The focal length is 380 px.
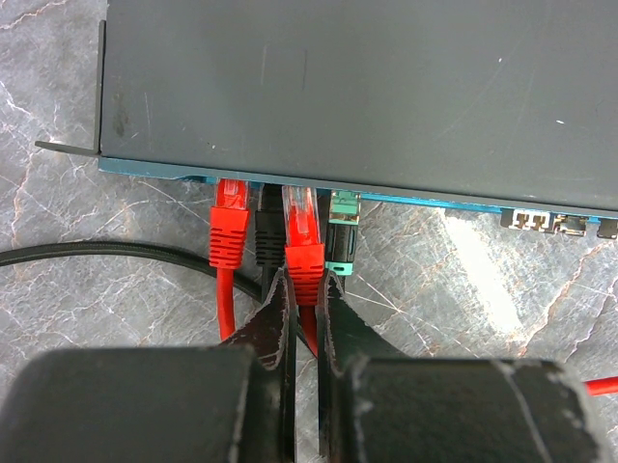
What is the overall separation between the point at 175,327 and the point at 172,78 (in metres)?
0.105

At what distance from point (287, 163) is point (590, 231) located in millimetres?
145

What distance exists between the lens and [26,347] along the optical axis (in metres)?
0.166

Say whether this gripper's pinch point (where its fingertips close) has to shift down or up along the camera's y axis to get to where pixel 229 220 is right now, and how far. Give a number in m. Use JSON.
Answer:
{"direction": "up", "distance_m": 0.023}

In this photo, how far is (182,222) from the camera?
0.536 ft

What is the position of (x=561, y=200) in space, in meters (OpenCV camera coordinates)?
(0.082, -0.011, 0.125)

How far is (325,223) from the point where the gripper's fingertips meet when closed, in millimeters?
25

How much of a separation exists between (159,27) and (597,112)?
0.142 m

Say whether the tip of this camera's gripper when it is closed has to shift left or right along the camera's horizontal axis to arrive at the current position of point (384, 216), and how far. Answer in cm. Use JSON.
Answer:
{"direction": "right", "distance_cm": 3.2}

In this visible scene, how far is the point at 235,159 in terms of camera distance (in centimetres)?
11.9

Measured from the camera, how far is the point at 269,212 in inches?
5.68

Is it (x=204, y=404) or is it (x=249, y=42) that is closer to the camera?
(x=204, y=404)

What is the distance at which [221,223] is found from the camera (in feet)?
0.437

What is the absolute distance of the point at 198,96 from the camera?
0.383 feet

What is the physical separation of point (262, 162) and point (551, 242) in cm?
13.7

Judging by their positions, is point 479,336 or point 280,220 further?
point 479,336

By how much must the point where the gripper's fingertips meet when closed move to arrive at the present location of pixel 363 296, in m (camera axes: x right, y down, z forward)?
(0.024, 0.010, 0.020)

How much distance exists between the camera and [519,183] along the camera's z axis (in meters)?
0.123

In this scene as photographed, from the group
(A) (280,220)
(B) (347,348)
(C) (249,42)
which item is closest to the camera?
(B) (347,348)

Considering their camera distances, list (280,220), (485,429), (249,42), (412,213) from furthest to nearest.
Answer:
(412,213), (280,220), (249,42), (485,429)

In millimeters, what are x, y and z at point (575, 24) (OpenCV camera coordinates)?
(83, -67, 120)

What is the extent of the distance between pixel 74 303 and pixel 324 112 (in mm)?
137

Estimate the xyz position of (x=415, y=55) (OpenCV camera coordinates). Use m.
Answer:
(0.032, -0.056, 0.118)

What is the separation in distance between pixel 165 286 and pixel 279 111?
0.095 meters

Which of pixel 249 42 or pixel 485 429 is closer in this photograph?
pixel 485 429

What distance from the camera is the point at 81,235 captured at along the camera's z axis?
162 mm

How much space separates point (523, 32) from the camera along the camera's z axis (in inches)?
4.69
